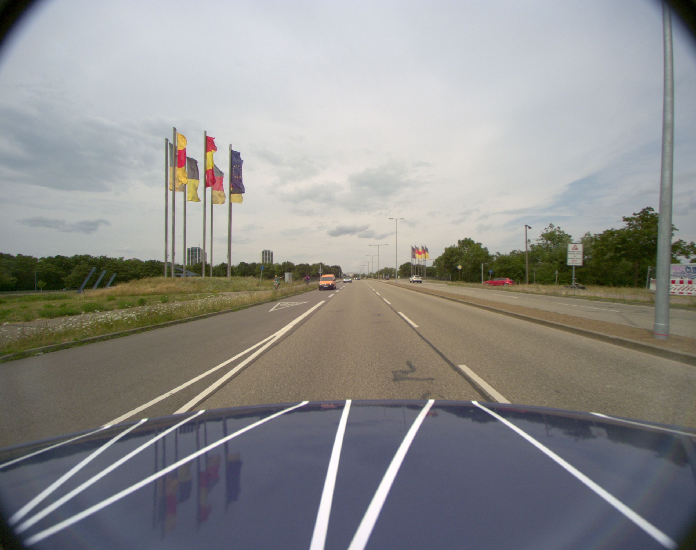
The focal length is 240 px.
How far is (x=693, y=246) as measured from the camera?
29.4 metres

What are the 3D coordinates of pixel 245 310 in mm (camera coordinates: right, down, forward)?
(-5643, 1797, 13303)

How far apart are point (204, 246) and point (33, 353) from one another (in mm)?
27485

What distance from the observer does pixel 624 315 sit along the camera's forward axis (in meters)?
9.69

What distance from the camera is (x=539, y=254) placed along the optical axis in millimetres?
48153

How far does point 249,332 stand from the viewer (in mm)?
7752

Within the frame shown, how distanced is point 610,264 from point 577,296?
32.8 m

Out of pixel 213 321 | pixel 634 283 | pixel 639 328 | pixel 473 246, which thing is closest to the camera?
pixel 639 328

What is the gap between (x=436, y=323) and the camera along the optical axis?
8374 mm

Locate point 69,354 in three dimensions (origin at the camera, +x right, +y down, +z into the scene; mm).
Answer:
(-7226, 1992, 6316)

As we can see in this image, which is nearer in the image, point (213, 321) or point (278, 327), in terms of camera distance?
point (278, 327)

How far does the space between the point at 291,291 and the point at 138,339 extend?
47.3 ft

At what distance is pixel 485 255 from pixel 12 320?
187 ft

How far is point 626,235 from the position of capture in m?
29.5

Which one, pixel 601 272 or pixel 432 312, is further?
pixel 601 272

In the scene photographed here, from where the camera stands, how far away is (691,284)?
1478cm

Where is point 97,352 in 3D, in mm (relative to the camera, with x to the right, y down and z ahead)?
(-6528, 1943, 6335)

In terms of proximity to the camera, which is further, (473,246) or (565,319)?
(473,246)

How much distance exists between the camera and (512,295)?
1922cm

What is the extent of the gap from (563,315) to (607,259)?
3790 cm

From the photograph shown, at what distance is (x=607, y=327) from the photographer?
728 centimetres

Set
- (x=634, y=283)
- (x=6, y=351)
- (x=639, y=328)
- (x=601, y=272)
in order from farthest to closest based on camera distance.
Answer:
(x=601, y=272)
(x=634, y=283)
(x=639, y=328)
(x=6, y=351)

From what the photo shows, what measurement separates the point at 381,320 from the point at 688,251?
45.7 meters
